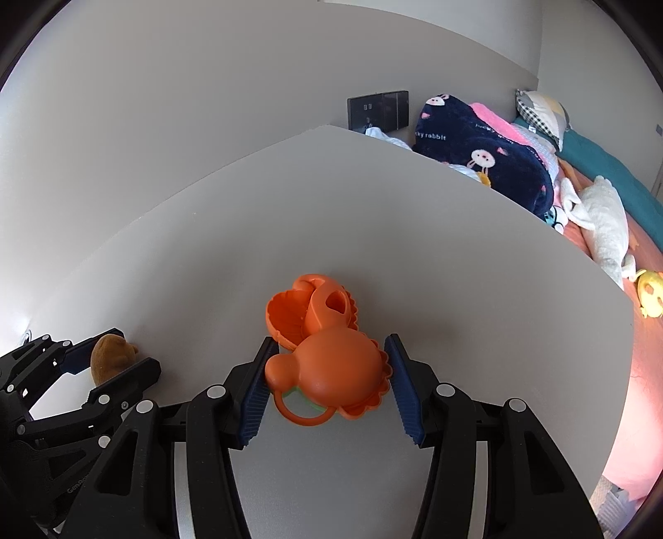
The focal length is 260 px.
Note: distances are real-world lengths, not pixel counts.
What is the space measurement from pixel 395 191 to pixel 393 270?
0.095m

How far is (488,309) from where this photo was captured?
5.55 inches

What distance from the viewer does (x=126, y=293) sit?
172 millimetres

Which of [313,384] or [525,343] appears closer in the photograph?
[313,384]

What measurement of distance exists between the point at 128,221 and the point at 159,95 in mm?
156

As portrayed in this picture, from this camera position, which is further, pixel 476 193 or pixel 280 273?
pixel 476 193

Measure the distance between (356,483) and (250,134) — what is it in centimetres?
36.7

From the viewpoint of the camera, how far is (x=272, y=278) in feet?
0.556

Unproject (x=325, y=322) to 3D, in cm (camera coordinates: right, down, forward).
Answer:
(-0.3, 1.8, 10.8)

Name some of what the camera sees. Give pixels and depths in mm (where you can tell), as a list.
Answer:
- white plush (601, 224)
- dark wall socket (377, 108): 386 mm
- orange plastic toy (332, 369): 90 mm
- plush toy (108, 357)
- dark blue blanket (477, 166): 348 mm
- yellow toy (651, 290)

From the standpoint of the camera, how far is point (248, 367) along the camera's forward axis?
9.3cm

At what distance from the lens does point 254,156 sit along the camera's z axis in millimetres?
300

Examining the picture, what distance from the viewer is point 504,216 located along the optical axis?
19.5 cm

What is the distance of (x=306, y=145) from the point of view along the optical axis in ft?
0.999

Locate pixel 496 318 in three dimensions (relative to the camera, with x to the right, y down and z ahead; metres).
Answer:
(0.105, 0.025, 0.136)

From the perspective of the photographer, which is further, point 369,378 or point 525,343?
point 525,343

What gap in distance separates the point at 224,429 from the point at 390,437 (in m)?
0.080

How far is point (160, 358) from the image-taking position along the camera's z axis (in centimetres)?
13.5
